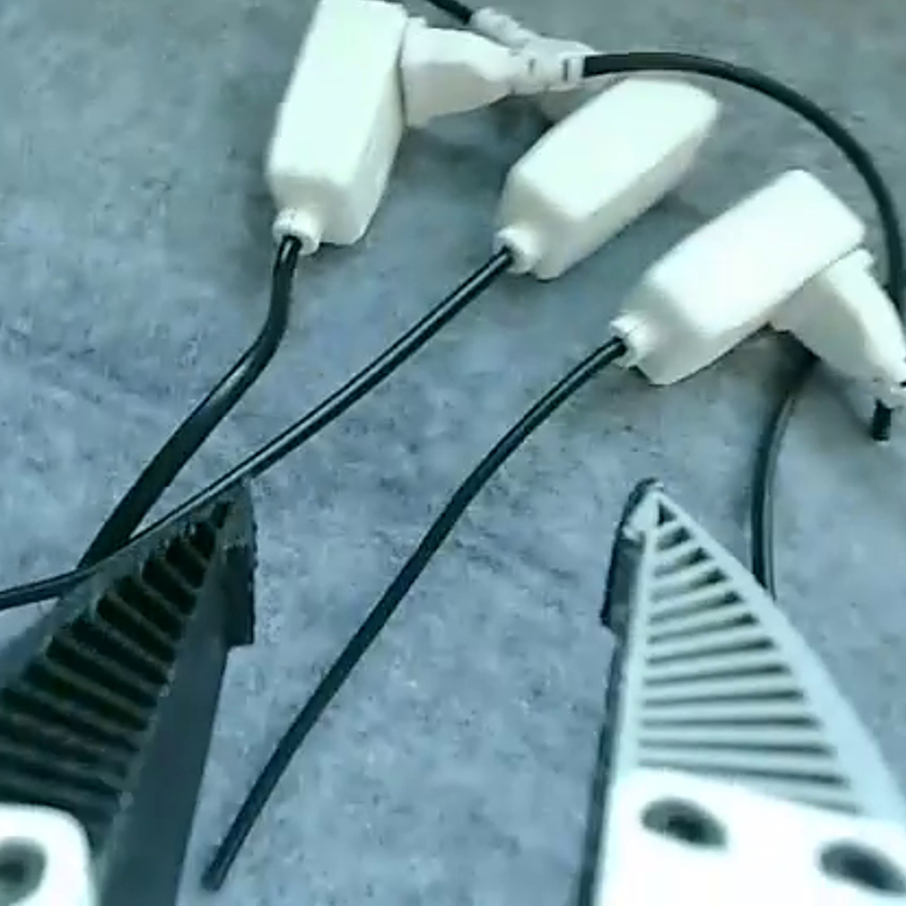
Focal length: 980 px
Prompt: Measure the plug at (627, 147) for me, longest side. (Unit: centimetres)
Response: 5.6cm

Prompt: What width must the gripper clear to close on the plug at (627, 147)? (Unit: centimetres)
Response: 2.7cm

Prompt: Judging from the image, how far is the white rectangular plastic outlet block at (341, 125) from the plug at (627, 147)? (Unit: centimetres)
Response: 6.1cm

Prompt: Before I go further, how long is the white rectangular plastic outlet block at (341, 125)? (Unit: centimetres)
Response: 5.9cm

